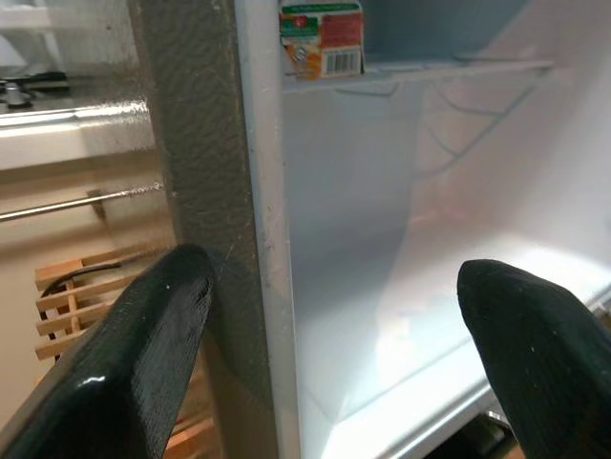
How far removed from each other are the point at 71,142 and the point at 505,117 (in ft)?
1.563

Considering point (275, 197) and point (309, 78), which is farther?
point (309, 78)

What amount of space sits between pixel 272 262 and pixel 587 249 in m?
0.386

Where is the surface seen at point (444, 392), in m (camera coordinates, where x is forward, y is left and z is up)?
(0.263, -0.093, -0.111)

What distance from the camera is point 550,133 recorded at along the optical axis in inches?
14.80

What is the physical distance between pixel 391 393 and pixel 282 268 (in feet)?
0.641

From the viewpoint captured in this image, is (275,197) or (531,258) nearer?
(275,197)

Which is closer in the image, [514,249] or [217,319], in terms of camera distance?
[217,319]

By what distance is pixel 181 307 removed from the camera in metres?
0.079

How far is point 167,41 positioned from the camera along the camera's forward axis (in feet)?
0.254

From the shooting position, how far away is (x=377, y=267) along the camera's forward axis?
1.297 feet

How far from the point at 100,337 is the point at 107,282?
16.47 inches

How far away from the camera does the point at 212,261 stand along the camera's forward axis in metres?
0.101

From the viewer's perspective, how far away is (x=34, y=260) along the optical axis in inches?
18.18

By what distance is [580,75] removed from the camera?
0.343 metres

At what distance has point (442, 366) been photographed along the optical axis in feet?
0.922

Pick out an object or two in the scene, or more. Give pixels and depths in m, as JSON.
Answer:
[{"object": "grey side wall", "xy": [200, 172], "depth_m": 0.091}]

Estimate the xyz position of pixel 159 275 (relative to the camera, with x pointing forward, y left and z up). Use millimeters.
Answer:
(80, 30, -10)
